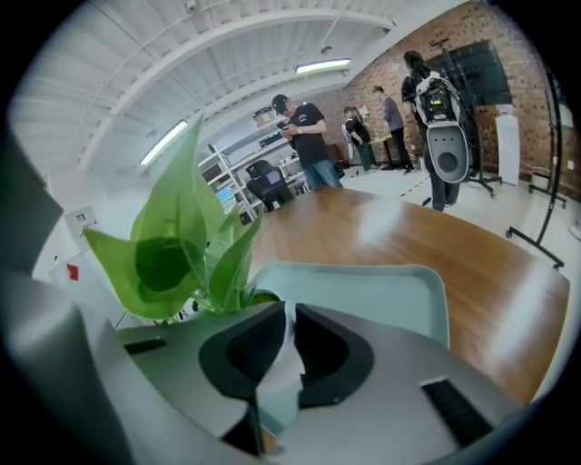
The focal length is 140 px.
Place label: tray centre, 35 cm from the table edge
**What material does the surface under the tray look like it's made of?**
Wood

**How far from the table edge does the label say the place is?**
The label says it is 35 cm from the table edge.

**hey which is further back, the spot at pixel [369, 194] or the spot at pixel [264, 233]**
spot at pixel [264, 233]

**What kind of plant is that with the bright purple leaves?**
Its leaves are green, not purple.

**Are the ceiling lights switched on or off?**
The ceiling lights are switched on.

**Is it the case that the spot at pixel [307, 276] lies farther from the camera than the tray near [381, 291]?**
Yes

